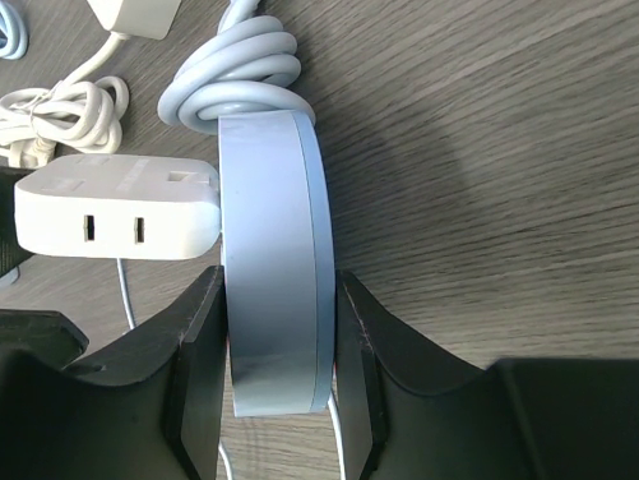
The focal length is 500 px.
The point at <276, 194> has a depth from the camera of 0.127 metres.
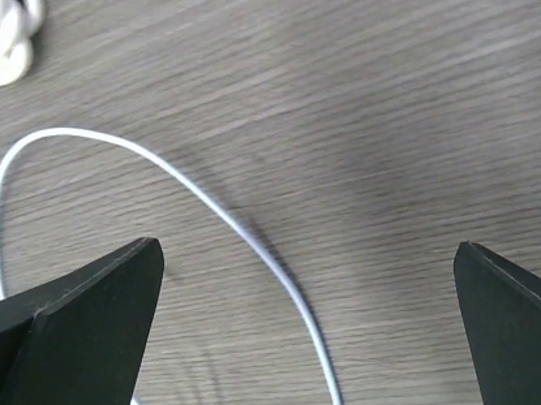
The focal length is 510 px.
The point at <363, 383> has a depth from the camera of 0.185 metres.
